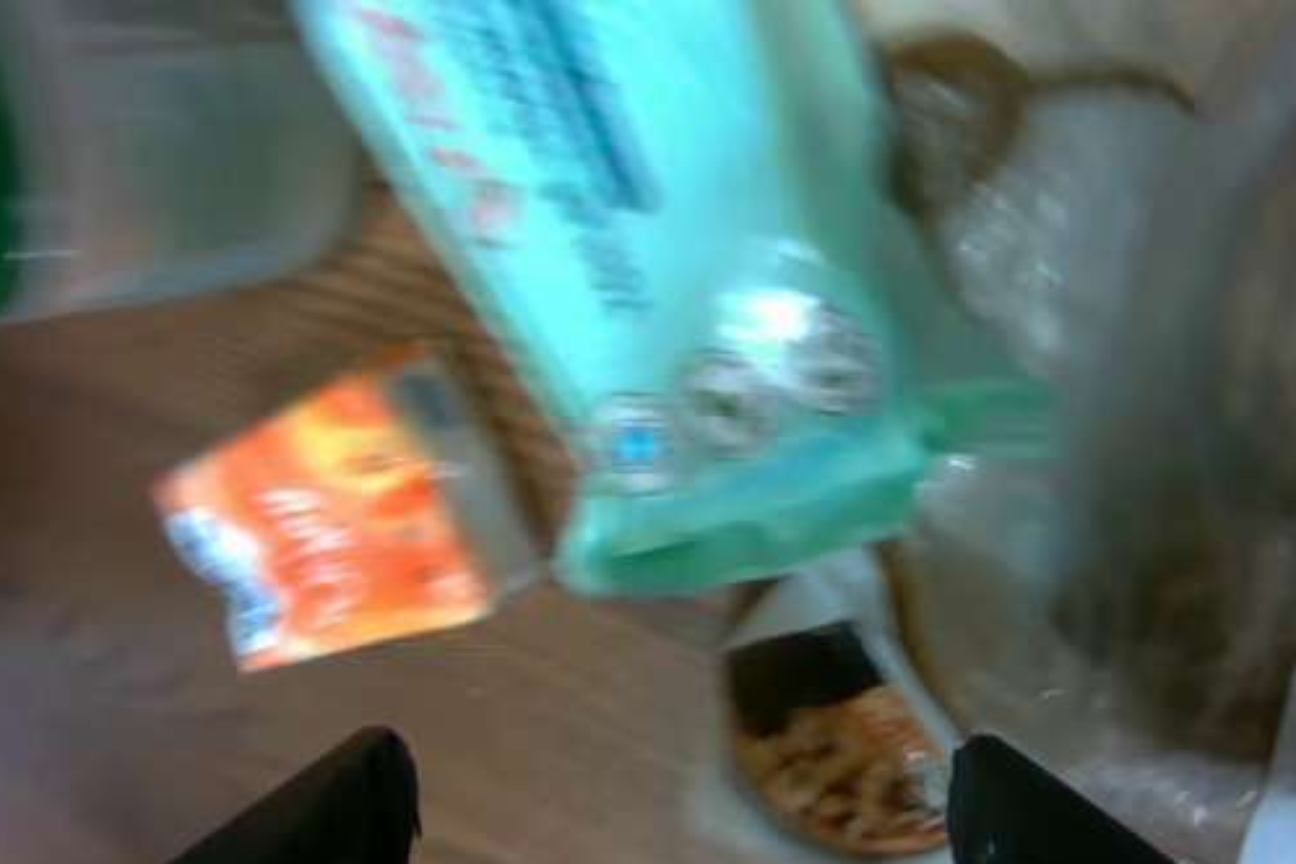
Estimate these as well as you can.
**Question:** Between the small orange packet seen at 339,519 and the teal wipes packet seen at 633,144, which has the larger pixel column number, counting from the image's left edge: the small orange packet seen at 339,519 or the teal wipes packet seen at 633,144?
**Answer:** the teal wipes packet

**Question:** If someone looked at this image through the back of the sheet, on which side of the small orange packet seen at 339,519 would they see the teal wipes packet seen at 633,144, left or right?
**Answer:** left

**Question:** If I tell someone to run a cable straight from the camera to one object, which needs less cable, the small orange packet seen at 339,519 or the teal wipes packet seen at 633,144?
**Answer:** the teal wipes packet

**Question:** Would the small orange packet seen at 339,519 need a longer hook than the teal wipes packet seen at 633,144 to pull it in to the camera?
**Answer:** yes

